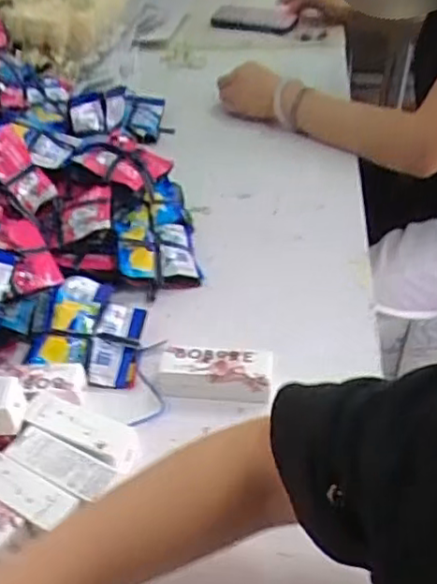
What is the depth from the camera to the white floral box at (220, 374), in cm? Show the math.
Edge pixels: (156, 370), (272, 378)
Real size across the line of sight ≈ 10.7 cm
Size in the image = sqrt((272 - 156)^2 + (378 - 370)^2) = 116 px
Focal length ≈ 630 px
Depth = focal length * real size / size in the image = 630 * 10.7 / 116 = 58.1 cm
